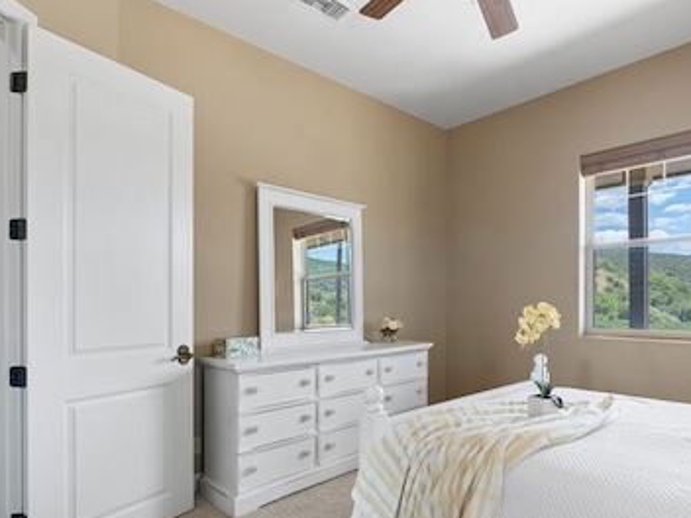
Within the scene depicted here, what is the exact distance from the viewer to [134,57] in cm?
303

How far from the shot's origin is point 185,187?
9.37ft

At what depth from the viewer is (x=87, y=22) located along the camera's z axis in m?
2.76

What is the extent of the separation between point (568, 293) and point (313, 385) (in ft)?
6.98

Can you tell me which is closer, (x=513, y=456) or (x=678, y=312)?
(x=513, y=456)

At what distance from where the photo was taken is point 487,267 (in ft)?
13.5

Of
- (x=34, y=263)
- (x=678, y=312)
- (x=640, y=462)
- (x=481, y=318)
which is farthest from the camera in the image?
(x=481, y=318)

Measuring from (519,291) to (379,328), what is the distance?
1.27 metres

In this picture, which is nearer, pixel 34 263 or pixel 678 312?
pixel 34 263

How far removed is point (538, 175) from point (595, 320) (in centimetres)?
133

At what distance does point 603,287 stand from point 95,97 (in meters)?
3.47

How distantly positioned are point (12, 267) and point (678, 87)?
394 cm

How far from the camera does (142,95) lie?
2.72 meters

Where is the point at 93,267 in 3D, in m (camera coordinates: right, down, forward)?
(-1.15, 0.06, 2.44)

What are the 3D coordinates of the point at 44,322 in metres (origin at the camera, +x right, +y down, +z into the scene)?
(-1.26, 0.30, 2.26)

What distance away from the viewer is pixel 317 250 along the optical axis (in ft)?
11.9

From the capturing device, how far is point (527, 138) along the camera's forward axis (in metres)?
3.86

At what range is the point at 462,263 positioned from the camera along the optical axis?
14.4ft

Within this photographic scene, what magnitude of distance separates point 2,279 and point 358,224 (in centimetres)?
229

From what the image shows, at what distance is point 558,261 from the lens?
3.52 m

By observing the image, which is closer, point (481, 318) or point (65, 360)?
point (65, 360)

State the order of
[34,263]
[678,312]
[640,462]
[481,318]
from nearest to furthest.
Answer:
[640,462] → [34,263] → [678,312] → [481,318]

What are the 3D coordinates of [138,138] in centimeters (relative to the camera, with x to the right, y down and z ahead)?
(-102, -61, 268)
